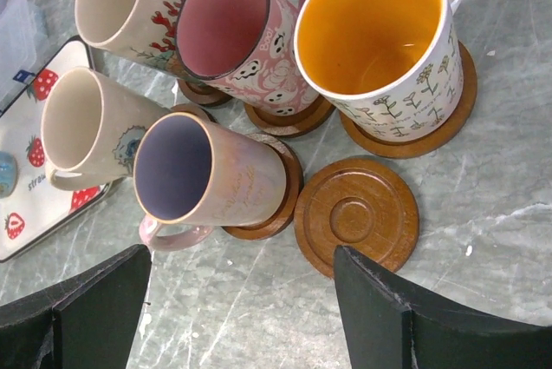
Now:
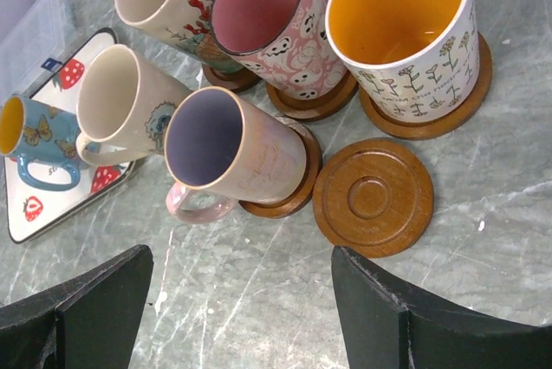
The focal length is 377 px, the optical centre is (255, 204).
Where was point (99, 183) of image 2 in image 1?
[79, 200]
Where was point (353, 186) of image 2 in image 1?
[335, 207]
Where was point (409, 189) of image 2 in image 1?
[393, 212]
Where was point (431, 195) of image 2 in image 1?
[417, 218]
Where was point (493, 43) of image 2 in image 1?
[477, 55]
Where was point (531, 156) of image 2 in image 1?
[519, 177]
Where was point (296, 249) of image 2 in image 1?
[280, 272]
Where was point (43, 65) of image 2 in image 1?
[15, 77]
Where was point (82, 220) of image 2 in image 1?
[63, 238]
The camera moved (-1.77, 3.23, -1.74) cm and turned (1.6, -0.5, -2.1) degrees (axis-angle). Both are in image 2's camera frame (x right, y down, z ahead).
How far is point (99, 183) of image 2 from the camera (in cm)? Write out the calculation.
In image 1: (79, 200)
Lens distortion: small
Without the rotation = (79, 200) rotated by (-1.6, 0.5, 2.1) degrees = (83, 204)
Shift in y = 204 - 183 = 21 px
Pixels from centre = 204 - 204 = 0 px
Depth = (focal length * move down - pixels from centre * move ahead) / shift = (377 * 3.23 - 0 * (-1.74)) / 21 = (1217.71 - 0) / 21 = 1217.71 / 21 = 58.0 cm
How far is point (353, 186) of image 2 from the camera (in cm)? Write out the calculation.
In image 1: (335, 207)
Lens distortion: small
Without the rotation = (335, 207) rotated by (-1.6, 0.5, 2.1) degrees = (338, 221)
Shift in y = 221 - 186 = 35 px
Pixels from centre = 221 - 204 = 17 px
Depth = (focal length * move down - pixels from centre * move ahead) / shift = (377 * 3.23 - 17 * (-1.74)) / 35 = (1217.71 - (-29.58)) / 35 = 1247.29 / 35 = 35.6 cm
